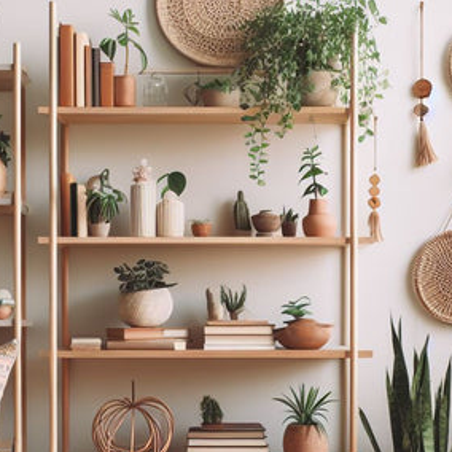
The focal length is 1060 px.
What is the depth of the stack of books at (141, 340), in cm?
379.5
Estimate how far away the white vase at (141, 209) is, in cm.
386.9
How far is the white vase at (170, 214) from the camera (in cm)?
386.7
